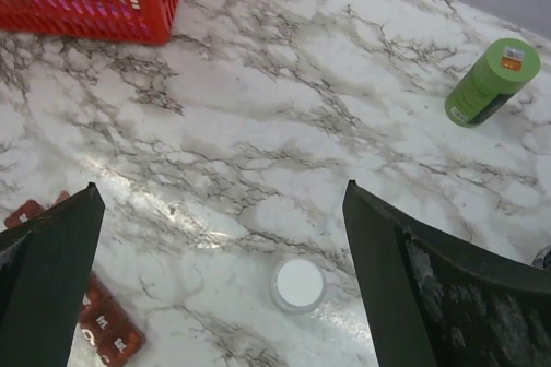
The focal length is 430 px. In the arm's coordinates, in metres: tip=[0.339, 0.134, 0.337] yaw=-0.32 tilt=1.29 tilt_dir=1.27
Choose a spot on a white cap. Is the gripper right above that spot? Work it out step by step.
White cap: at (297, 283)
Where the gripper would land: (250, 287)
Error right in the picture ≈ 0.042 m
Error up in the picture ≈ -0.005 m
Picture right, in the arm's axes = (cos(yaw), sin(yaw)) = (cos(-0.32), sin(-0.32)) = (0.949, -0.315)
Picture up, in the arm's axes = (-sin(yaw), cos(yaw)) = (0.315, 0.949)
Move = error right × picture right + error up × picture up = 0.042 × (0.949, -0.315) + (-0.005) × (0.315, 0.949) = (0.038, -0.018) m
Goal = tip + move = (0.339, 0.134) + (0.038, -0.018) = (0.377, 0.116) m
Length of the move = √(0.038² + (-0.018)²) = 0.042 m
Lined up (within 0.02 m)? 0.042 ≥ 0.02, so no
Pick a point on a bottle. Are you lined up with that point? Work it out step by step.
Bottle: at (510, 64)
Where the gripper would land: (250, 287)
Error right in the picture ≈ 0.254 m
Error up in the picture ≈ 0.186 m
Picture right, in the arm's axes = (cos(yaw), sin(yaw)) = (cos(-0.32), sin(-0.32)) = (0.949, -0.315)
Picture up, in the arm's axes = (-sin(yaw), cos(yaw)) = (0.315, 0.949)
Move = error right × picture right + error up × picture up = 0.254 × (0.949, -0.315) + 0.186 × (0.315, 0.949) = (0.300, 0.097) m
Goal = tip + move = (0.339, 0.134) + (0.300, 0.097) = (0.639, 0.231) m
Length of the move = √(0.300² + 0.097²) = 0.315 m
Lined up (within 0.02 m)? 0.315 ≥ 0.02, so no
